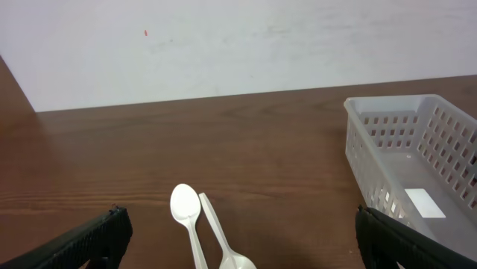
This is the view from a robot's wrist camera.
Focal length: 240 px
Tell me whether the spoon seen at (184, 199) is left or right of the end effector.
left
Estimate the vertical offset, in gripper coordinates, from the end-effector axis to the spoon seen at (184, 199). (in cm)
down 14.0
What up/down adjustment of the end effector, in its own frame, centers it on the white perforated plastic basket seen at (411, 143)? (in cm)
down 9.6
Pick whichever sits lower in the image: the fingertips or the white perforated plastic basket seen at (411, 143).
the fingertips
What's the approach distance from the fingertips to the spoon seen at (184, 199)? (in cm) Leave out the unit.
17.4
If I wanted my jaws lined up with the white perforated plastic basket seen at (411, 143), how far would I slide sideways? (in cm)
right 25.6
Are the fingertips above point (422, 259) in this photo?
yes
